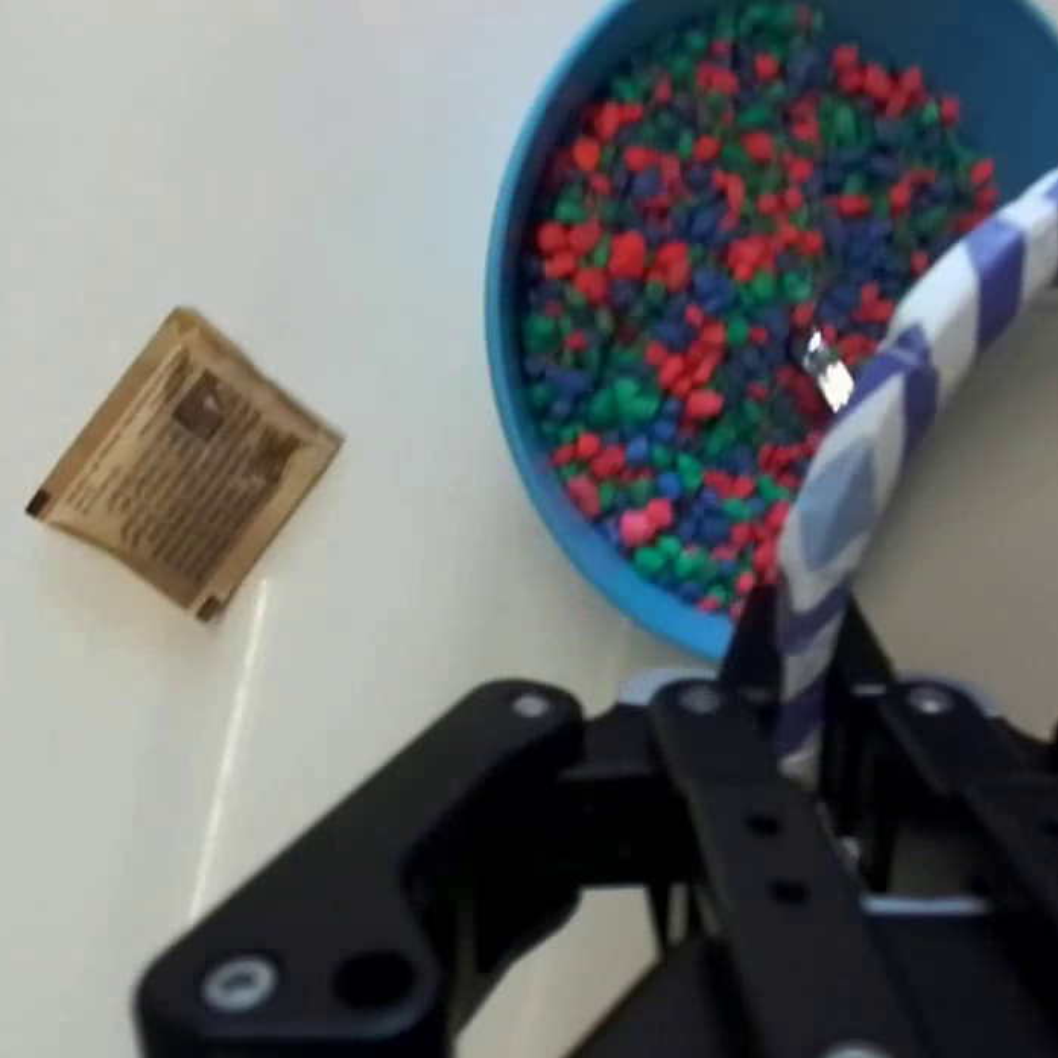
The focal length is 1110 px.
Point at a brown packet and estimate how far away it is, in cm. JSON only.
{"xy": [195, 461], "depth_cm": 27.3}
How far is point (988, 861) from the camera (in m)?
0.097
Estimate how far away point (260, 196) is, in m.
0.272
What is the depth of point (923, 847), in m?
0.112
